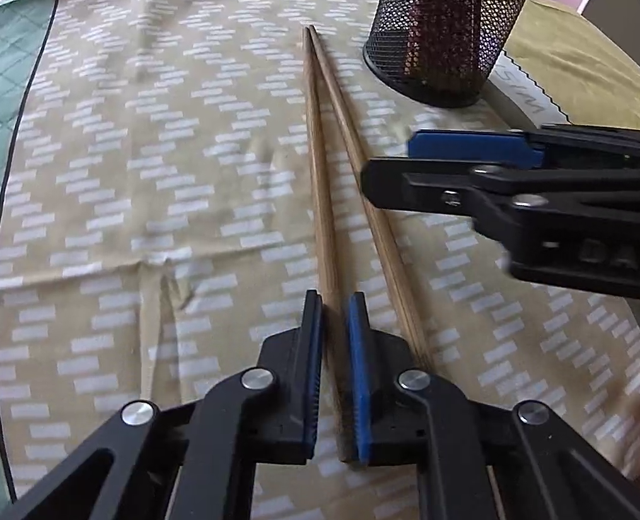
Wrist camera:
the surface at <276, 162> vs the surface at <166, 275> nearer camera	The surface at <166, 275>.
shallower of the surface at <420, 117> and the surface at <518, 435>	The surface at <518, 435>.
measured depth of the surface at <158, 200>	5.6 inches.
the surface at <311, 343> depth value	3.8 inches.
